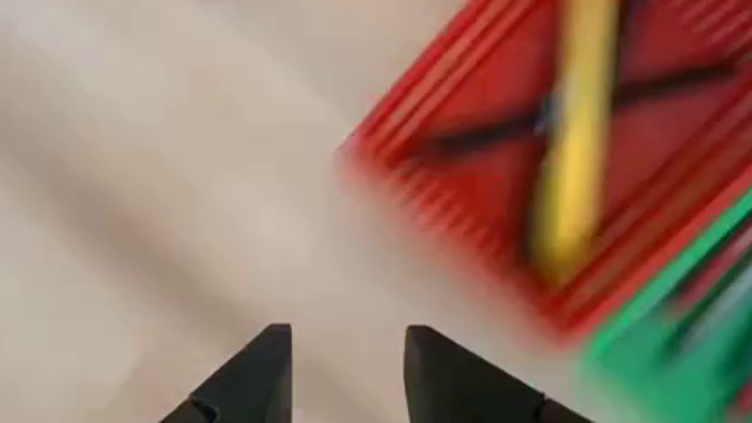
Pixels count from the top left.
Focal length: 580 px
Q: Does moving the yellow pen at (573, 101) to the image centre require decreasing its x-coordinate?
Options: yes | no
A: yes
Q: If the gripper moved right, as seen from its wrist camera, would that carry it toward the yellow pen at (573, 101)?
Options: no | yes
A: yes
